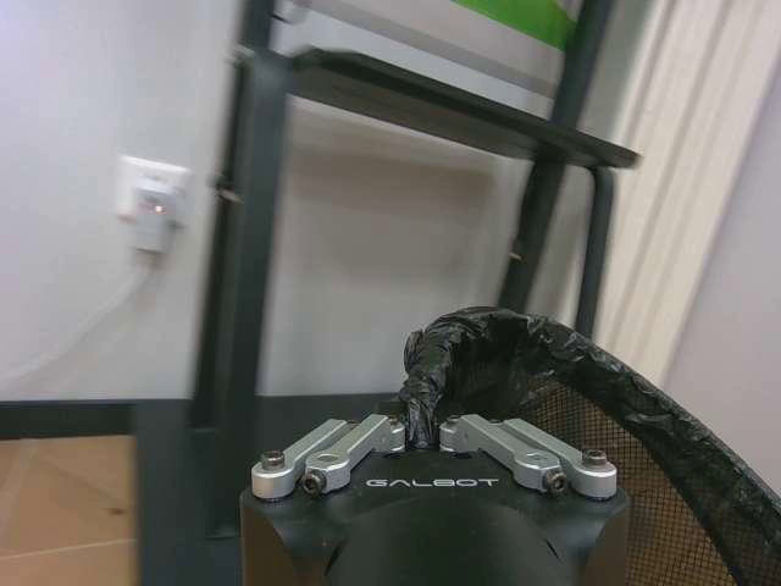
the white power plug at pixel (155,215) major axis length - 10 centimeters
